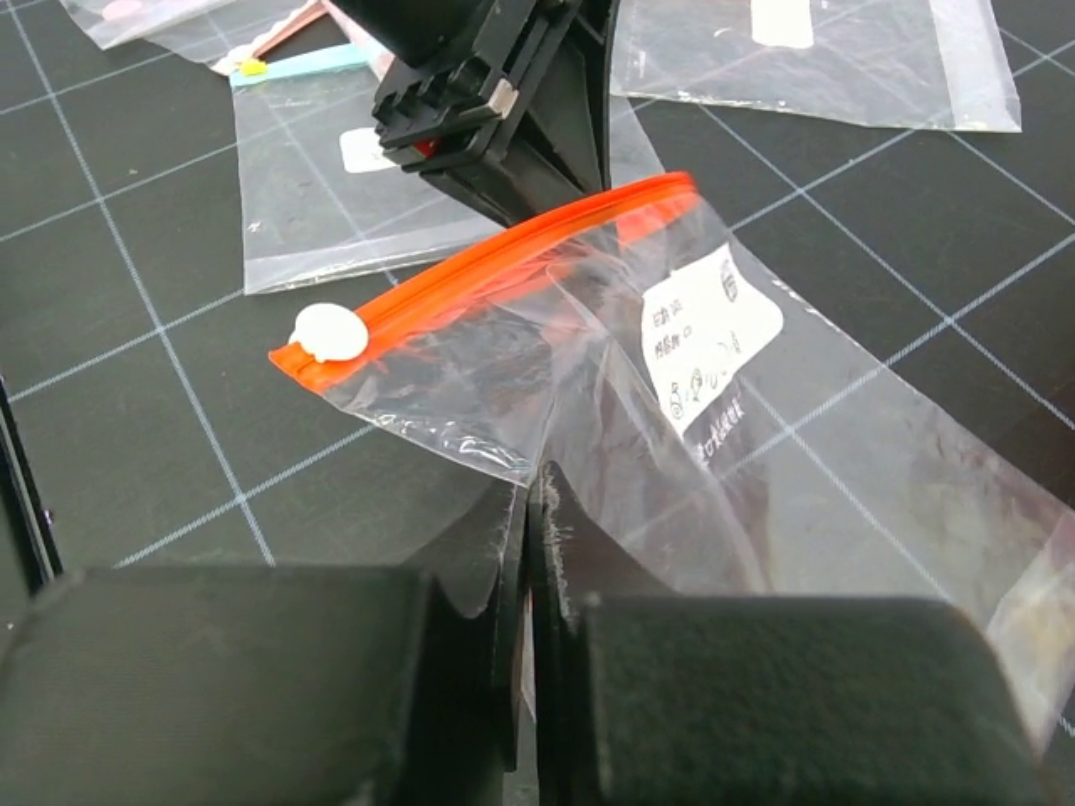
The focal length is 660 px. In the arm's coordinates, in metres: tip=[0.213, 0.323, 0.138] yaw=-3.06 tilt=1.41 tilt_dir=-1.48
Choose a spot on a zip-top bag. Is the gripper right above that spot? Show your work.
Zip-top bag: at (805, 437)
Going straight down, the gripper lands at: (533, 611)
Offset right in the image ~ 0.119 m
Offset up in the image ~ 0.076 m
Image right, in the arm's axes = (cos(yaw), sin(yaw)) = (cos(-3.06), sin(-3.06)) = (-0.997, -0.082)
Image up, in the arm's axes = (-sin(yaw), cos(yaw)) = (0.082, -0.997)
Move = offset right * image right + offset up * image up = 0.119 * (-0.997, -0.082) + 0.076 * (0.082, -0.997) = (-0.112, -0.086) m
Goal = tip + move = (0.213, 0.323) + (-0.112, -0.086) = (0.101, 0.237) m
Length of the move = sqrt((-0.112)**2 + (-0.086)**2) = 0.141 m
Lined up (within 0.02 m)? 0.141 >= 0.02, so no
